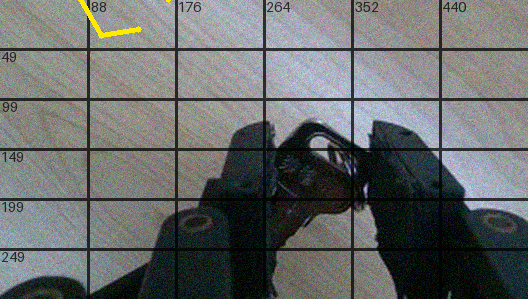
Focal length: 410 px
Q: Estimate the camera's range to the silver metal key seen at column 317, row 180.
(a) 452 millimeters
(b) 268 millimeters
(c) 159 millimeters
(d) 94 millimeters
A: (d) 94 millimeters
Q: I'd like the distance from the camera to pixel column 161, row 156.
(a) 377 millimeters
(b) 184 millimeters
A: (b) 184 millimeters
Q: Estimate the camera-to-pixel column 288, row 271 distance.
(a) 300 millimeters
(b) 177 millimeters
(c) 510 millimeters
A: (b) 177 millimeters
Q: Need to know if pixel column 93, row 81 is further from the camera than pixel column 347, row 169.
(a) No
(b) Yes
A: (b) Yes
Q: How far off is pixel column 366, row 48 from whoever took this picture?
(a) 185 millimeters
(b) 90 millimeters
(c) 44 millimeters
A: (a) 185 millimeters
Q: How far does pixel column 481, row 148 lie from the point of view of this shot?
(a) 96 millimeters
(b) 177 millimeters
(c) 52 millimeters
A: (b) 177 millimeters
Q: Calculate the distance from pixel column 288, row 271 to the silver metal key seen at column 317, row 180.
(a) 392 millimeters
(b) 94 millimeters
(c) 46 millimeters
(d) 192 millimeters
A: (b) 94 millimeters
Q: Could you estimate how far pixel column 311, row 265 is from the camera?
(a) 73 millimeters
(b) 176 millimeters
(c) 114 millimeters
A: (b) 176 millimeters
